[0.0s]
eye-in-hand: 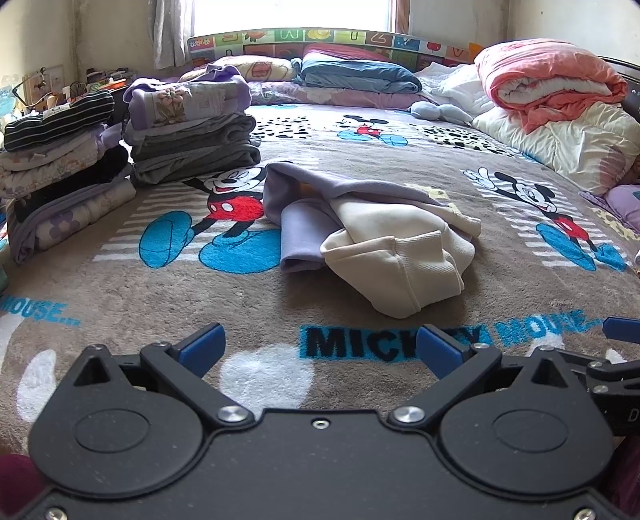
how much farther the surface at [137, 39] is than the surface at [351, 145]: 52.6 cm
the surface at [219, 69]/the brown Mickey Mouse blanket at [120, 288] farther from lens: the surface at [219, 69]
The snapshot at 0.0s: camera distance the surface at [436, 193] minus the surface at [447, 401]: 41.0 cm
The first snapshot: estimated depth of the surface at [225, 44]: 131.0 cm
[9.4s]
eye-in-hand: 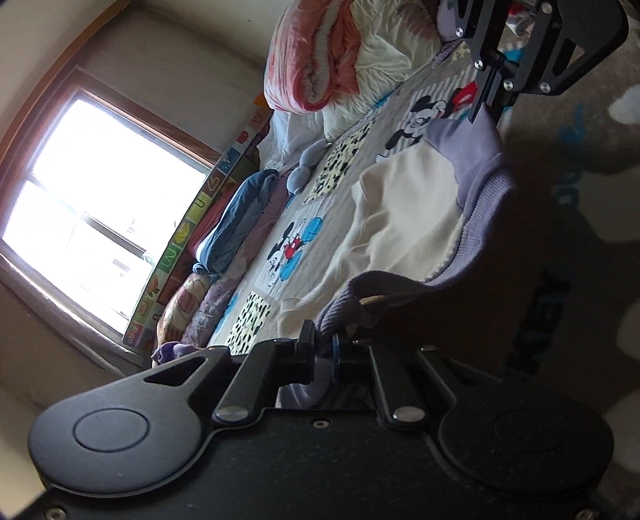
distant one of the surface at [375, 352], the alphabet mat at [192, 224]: the alphabet mat at [192, 224]
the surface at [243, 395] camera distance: 6.6 cm
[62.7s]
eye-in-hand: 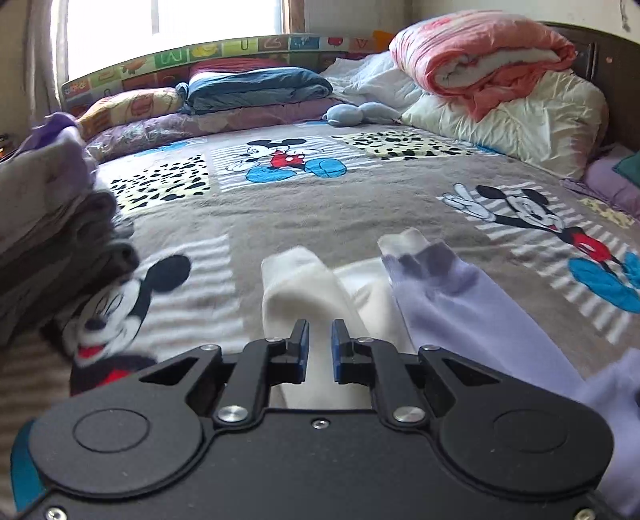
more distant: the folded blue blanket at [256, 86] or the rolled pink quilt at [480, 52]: the folded blue blanket
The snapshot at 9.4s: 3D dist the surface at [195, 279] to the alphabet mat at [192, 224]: 43.4 cm
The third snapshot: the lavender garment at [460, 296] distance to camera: 23.2 cm
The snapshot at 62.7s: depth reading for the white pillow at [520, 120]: 59.0 cm
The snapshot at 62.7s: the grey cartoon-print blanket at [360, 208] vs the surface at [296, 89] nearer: the grey cartoon-print blanket at [360, 208]
